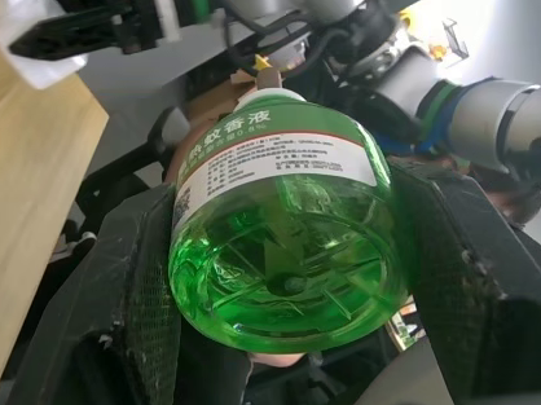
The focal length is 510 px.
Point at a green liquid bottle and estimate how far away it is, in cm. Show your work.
Pixel: (286, 264)
Endpoints: (172, 235), (395, 206)
Size in the image = sqrt((395 - 172)**2 + (235 - 206)**2) = 225 px
True size ~ 3.6 cm
Distance = focal length * true size / size in the image = 510 * 3.6 / 225 = 8.2 cm
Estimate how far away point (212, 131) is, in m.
0.100
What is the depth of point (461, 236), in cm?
6.9
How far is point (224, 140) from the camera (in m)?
0.093
